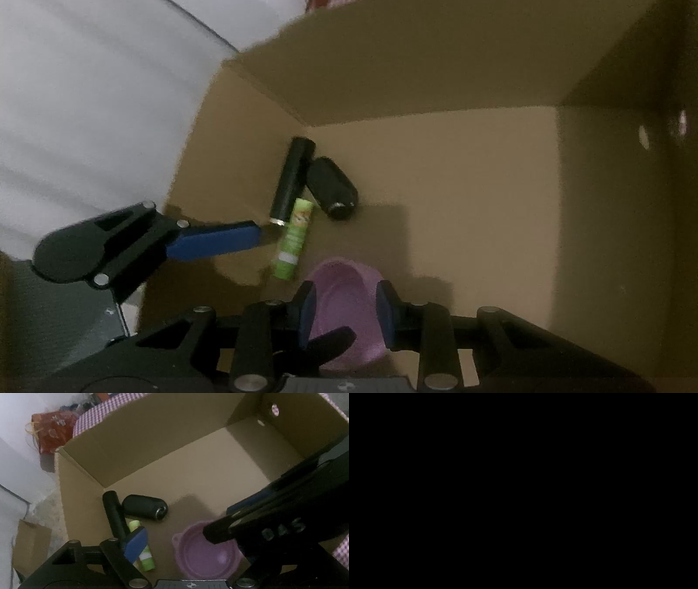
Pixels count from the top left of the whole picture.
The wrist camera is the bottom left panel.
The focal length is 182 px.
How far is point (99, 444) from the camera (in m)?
0.191
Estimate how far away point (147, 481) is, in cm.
25.3
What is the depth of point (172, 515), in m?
0.229
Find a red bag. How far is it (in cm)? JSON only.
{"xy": [54, 430], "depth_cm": 62.6}
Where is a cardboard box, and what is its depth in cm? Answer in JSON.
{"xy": [168, 426], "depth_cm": 22.4}
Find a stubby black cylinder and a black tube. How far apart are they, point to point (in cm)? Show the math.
Stubby black cylinder: at (143, 507), depth ≈ 22.1 cm
Black tube: at (114, 515), depth ≈ 21.5 cm
Difference in the image plane ≈ 3.9 cm
Depth difference = 22.1 − 21.5 = 0.6 cm
Distance = √(difference in the image plane² + depth difference²) = √(3.9² + 0.6²) = 3.9 cm
